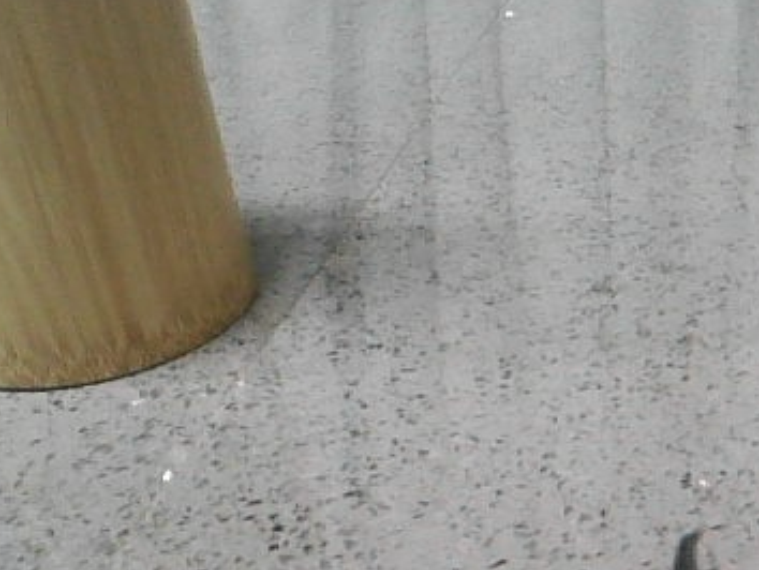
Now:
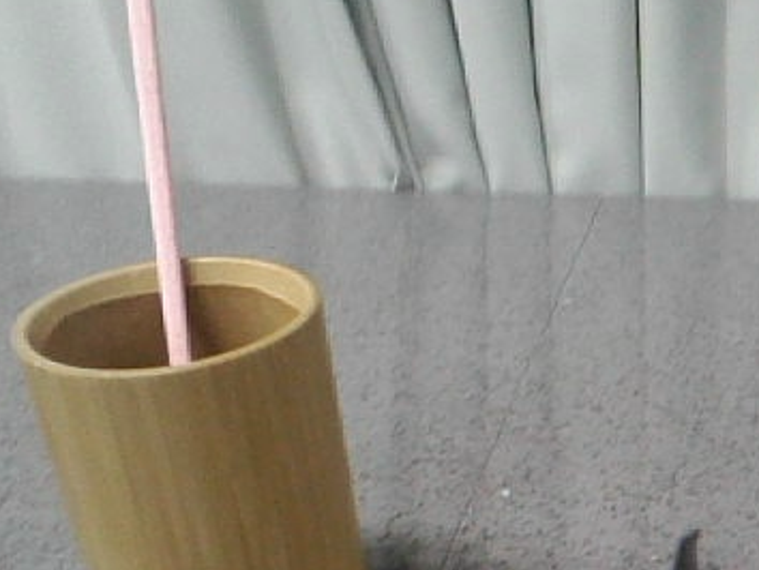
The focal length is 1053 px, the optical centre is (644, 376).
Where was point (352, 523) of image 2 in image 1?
[205, 120]
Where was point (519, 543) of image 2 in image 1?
[442, 210]
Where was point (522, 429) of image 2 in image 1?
[450, 116]
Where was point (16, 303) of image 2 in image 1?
out of view
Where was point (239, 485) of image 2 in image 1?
out of view
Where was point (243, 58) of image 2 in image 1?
out of view
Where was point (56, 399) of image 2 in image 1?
out of view
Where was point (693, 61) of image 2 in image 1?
out of view
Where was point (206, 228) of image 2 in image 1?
out of view
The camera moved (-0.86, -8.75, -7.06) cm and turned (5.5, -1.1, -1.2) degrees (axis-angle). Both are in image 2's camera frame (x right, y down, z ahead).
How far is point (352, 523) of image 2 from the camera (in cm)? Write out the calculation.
Same point in image 1: (205, 120)
Lens distortion: small
Without the rotation = (205, 120) rotated by (-5.5, 1.1, 1.2) degrees = (241, 218)
Shift in y = 218 - 523 = -305 px
Pixels from centre = 218 - 376 = -158 px
Depth = (focal length × move down - pixels from centre × move ahead) / shift = (1053 × (-8.75) - (-158) × (-7.06)) / (-305) = (-9213.75 - 1115.48) / (-305) = -10329.23 / (-305) = 33.9 cm
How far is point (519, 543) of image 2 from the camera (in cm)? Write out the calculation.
Same point in image 1: (442, 210)
Lens distortion: small
Without the rotation = (442, 210) rotated by (-5.5, 1.1, 1.2) degrees = (467, 309)
Shift in y = 309 - 543 = -234 px
Pixels from centre = 309 - 376 = -67 px
Depth = (focal length × move down - pixels from centre × move ahead) / shift = (1053 × (-8.75) - (-67) × (-7.06)) / (-234) = (-9213.75 - 473.02) / (-234) = -9686.77 / (-234) = 41.4 cm
